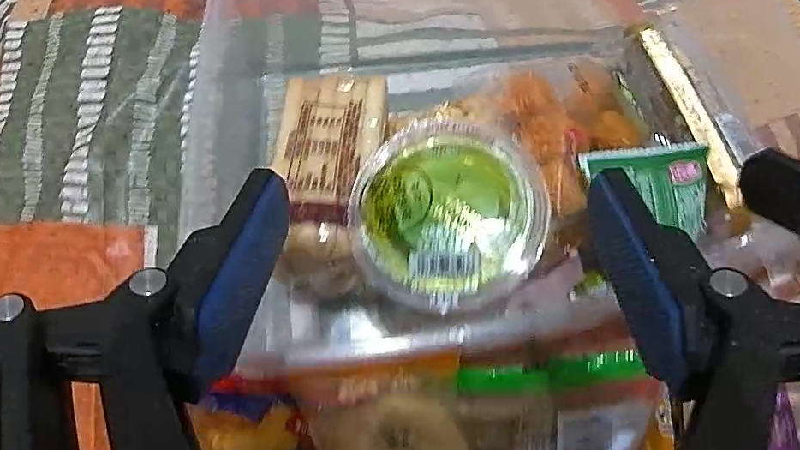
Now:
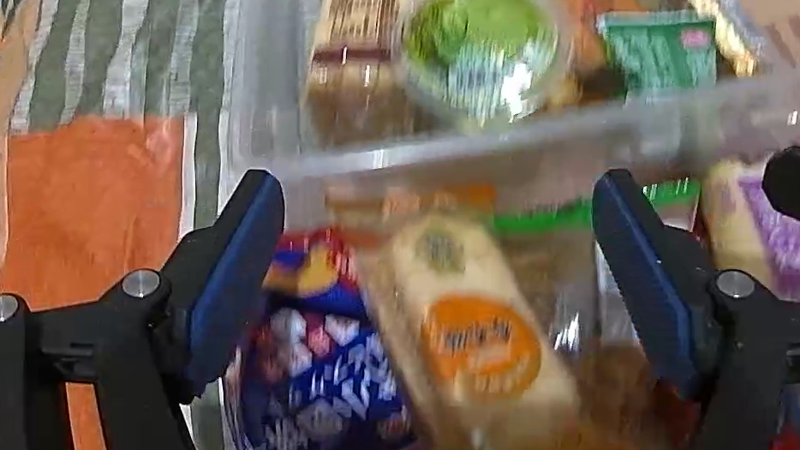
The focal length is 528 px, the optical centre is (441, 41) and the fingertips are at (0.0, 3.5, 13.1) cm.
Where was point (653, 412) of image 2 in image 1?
out of view
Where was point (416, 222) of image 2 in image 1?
[374, 404]
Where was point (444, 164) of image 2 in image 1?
[402, 358]
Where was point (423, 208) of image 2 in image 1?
[381, 390]
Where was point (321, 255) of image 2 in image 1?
[281, 416]
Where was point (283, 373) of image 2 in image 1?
out of view
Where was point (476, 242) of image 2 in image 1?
[435, 427]
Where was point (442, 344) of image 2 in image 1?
out of view
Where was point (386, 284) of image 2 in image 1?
out of view
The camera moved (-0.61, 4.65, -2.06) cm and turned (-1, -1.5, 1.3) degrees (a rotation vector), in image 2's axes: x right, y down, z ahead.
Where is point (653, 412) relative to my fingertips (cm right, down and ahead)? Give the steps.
In image 1: out of view, so can't triangulate
Estimated depth ~ 11.7 cm
Right of the camera ~ 6.2 cm
Down from the camera ~ 10.9 cm
From the fingertips = (right, down, depth) - fingertips = (6.2, 10.9, 11.7) - (0.0, 3.5, 13.1) = (6.2, 7.4, -1.4) cm
Between the fingers? no
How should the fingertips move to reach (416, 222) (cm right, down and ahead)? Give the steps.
In image 1: (374, 404)
Lens distortion: too large to triangulate
Estimated depth ~ 13.9 cm
Right of the camera ~ -0.7 cm
Down from the camera ~ 5.0 cm
From the fingertips = (right, down, depth) - fingertips = (-0.7, 5.0, 13.9) - (0.0, 3.5, 13.1) = (-0.7, 1.5, 0.8) cm
Between the fingers? maybe
